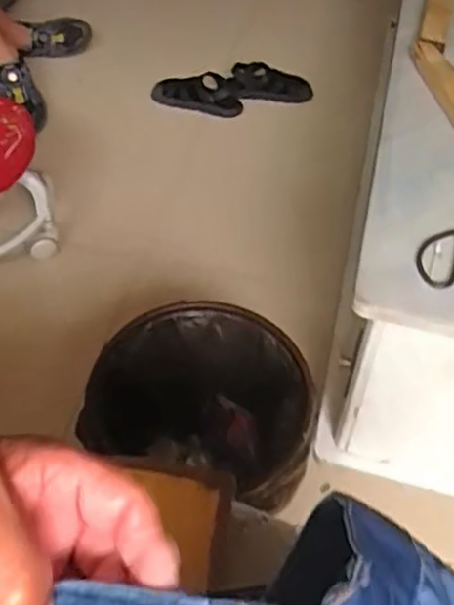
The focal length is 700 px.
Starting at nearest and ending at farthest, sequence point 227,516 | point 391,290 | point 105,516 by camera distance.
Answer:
point 105,516 → point 227,516 → point 391,290

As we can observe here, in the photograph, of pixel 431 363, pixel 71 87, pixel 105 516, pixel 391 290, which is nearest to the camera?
pixel 105 516

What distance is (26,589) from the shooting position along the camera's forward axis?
0.264 metres

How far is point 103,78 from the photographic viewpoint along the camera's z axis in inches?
64.20

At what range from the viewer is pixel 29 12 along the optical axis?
6.446 feet

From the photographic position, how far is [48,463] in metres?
0.302

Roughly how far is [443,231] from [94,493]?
0.577 meters

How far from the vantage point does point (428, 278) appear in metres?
0.726

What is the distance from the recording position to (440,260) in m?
0.749

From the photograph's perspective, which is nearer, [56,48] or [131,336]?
[131,336]

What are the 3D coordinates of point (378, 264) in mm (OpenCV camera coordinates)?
(158, -41, 730)

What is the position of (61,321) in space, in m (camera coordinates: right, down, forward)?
(-0.297, 0.029, 1.280)

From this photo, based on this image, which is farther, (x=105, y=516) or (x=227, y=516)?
(x=227, y=516)

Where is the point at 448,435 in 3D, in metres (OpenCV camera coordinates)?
(0.271, 0.157, 0.891)

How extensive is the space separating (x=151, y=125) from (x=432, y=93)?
83.9 centimetres

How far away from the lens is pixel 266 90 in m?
1.594

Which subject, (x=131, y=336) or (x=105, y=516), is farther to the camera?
(x=131, y=336)

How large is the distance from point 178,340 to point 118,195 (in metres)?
0.808

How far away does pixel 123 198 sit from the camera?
1.612m

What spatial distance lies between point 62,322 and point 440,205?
74.0 centimetres

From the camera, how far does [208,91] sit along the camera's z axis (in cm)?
157.7

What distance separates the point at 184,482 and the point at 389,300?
11.60 inches

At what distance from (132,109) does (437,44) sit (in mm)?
817
